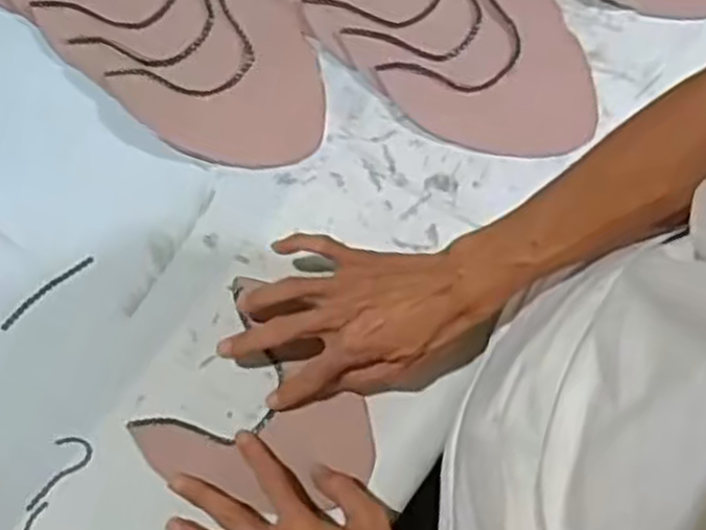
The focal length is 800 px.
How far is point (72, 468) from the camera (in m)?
0.60
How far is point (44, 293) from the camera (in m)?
0.64
